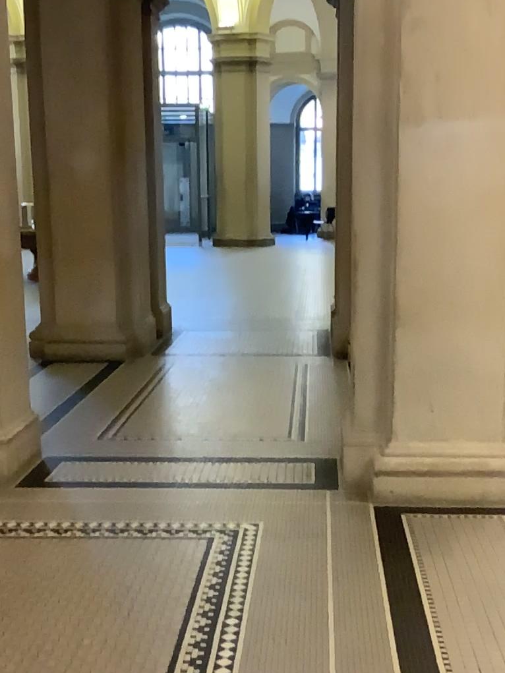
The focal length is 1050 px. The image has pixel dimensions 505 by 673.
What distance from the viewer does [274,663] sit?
3.24 metres

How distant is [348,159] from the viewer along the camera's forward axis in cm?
499

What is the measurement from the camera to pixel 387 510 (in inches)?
188

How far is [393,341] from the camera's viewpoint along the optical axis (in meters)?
4.82

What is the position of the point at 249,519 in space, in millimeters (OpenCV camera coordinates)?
(-12, 806, 4582)

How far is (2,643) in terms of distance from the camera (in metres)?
3.38

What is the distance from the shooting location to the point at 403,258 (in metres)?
4.78

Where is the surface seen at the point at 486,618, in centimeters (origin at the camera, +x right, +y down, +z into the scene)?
(80, 97, 354)

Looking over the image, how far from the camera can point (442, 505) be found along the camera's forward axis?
4.79 meters

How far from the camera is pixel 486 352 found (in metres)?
4.94

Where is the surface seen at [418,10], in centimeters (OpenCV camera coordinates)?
(72, -141, 464)

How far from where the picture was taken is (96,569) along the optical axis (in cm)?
404
